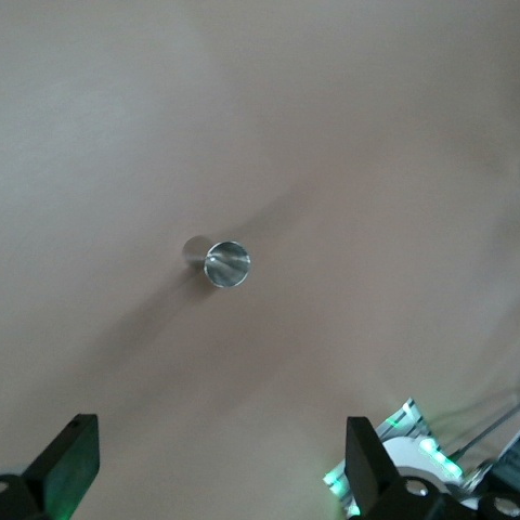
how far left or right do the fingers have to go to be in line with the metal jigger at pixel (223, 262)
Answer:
left 1.7 centimeters
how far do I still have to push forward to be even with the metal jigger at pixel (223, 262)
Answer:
26.3 centimeters
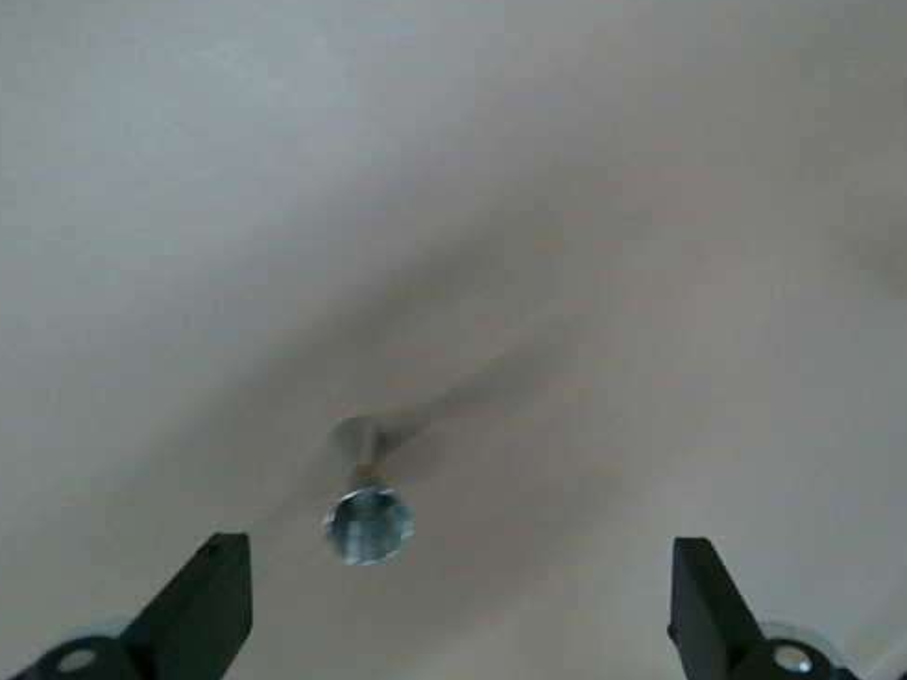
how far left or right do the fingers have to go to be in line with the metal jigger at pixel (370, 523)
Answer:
left 7.1 centimeters
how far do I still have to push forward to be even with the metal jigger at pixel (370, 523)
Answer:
23.8 centimeters
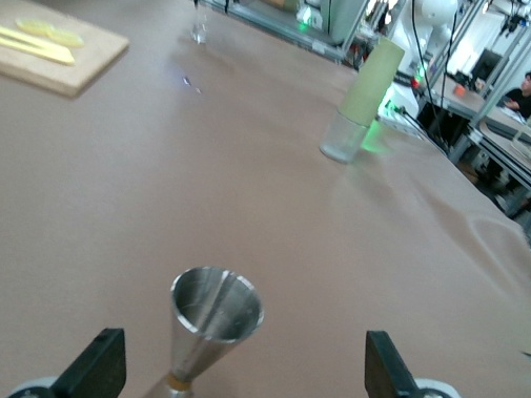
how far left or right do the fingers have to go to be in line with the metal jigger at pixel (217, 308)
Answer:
left 1.9 centimeters
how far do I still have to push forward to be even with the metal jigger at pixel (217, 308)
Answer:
5.2 centimeters
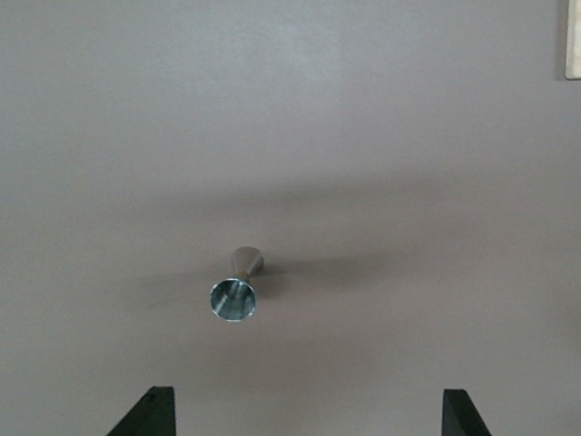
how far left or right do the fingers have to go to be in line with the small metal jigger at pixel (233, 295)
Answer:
left 9.8 centimeters
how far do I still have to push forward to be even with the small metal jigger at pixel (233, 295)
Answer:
29.4 centimeters
